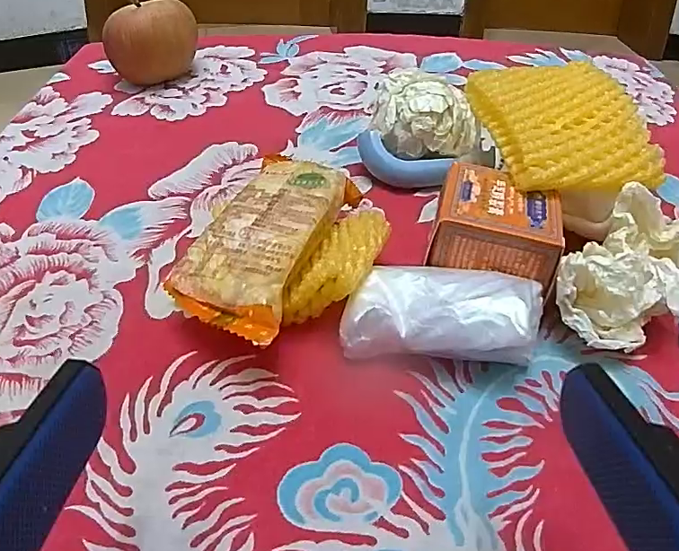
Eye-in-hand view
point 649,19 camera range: 189.6 centimeters.
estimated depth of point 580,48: 197.3 centimeters.
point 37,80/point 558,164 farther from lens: Point 37,80.
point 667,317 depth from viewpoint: 22.0 centimeters.
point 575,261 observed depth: 18.7 centimeters.
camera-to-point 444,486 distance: 16.8 centimeters.
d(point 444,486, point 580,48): 226.9 centimeters.
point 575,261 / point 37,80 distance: 197.7 centimeters.
